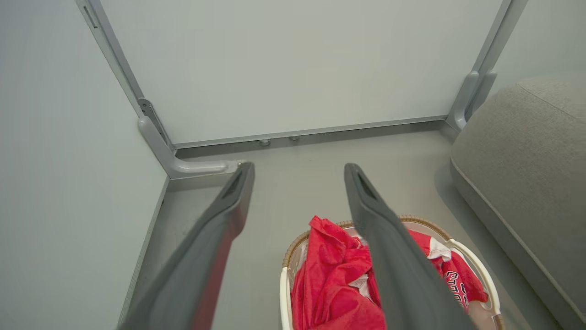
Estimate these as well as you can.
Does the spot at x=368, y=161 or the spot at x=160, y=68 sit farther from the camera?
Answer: The spot at x=368, y=161, it's more distant.
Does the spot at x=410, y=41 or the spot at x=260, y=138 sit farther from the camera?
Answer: The spot at x=260, y=138, it's more distant.
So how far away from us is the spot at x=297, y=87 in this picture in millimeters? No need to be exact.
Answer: It's roughly 617 mm from the lens.
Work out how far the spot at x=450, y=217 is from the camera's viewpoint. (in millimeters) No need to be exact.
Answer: Roughly 567 mm from the viewpoint.
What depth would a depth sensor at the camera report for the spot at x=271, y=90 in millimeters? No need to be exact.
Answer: About 610 mm.
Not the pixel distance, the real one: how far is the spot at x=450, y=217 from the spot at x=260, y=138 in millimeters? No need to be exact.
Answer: That's roughly 571 mm.
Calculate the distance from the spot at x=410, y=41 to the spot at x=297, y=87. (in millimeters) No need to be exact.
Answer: Just about 316 mm.
